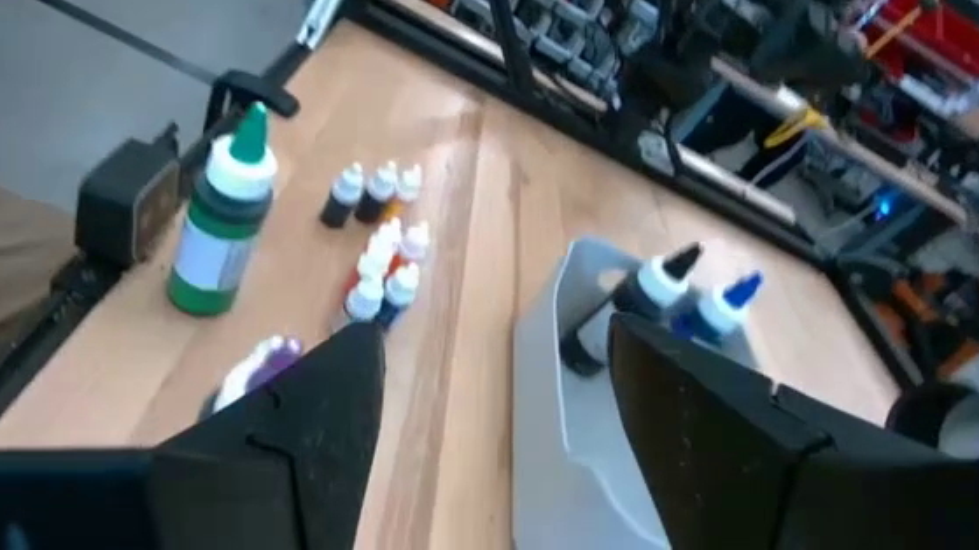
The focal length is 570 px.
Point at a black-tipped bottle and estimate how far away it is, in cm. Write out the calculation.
Pixel: (648, 293)
Opposite edges: (571, 368), (700, 247)
Size in the image = sqrt((700 - 571)**2 + (368 - 247)**2) = 177 px
Real size ~ 11.5 cm
Distance = focal length * real size / size in the image = 570 * 11.5 / 177 = 37.0 cm
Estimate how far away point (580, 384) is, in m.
0.39
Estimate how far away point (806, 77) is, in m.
0.45
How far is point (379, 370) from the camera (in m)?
0.10
